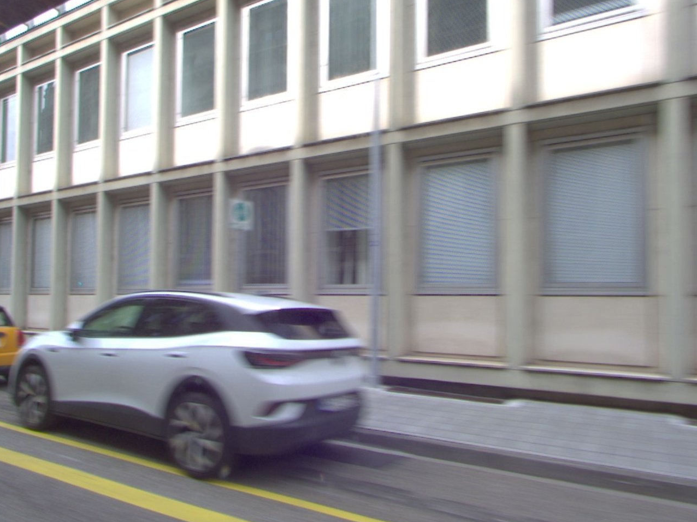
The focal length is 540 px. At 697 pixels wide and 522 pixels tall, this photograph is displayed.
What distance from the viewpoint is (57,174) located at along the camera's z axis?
1385 centimetres

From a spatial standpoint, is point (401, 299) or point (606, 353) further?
point (401, 299)

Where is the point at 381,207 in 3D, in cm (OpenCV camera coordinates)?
(56, -89, 942)

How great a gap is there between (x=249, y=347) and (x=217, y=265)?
674 centimetres

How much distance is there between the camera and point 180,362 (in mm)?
4689

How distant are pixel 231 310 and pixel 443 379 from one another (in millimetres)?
4652

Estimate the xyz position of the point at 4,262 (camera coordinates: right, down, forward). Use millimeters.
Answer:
(-10561, 22, 15669)

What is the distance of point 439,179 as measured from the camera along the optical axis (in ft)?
30.0

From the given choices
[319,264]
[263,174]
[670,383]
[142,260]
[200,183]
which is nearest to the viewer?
[670,383]

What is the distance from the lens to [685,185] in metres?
7.18

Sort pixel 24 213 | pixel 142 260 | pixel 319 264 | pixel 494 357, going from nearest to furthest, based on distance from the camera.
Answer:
pixel 494 357 → pixel 319 264 → pixel 142 260 → pixel 24 213

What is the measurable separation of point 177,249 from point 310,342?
8140 mm

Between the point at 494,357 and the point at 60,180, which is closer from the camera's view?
the point at 494,357

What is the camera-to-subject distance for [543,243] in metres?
8.22

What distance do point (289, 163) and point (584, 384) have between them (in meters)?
6.17

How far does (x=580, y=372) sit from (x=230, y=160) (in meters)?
7.39

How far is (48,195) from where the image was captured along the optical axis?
14.0 metres

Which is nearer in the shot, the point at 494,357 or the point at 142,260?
the point at 494,357

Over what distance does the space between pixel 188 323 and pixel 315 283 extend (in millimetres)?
5231

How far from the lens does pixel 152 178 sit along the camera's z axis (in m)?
12.0

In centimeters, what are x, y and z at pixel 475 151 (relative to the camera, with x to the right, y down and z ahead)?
(201, -167, 882)

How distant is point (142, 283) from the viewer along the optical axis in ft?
40.9

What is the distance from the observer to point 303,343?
15.0ft
